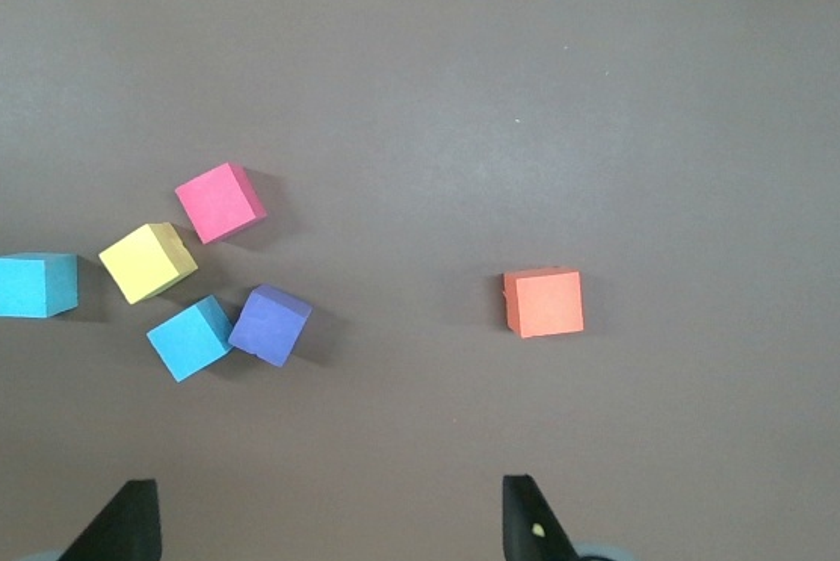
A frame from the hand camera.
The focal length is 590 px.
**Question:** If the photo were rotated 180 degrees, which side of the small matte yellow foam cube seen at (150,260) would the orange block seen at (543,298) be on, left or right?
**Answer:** left

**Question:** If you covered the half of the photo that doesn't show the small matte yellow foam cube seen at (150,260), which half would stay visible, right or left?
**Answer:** left

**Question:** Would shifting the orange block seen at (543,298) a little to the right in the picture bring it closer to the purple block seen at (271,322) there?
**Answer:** no

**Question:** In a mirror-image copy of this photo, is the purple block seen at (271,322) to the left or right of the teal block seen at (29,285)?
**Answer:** left

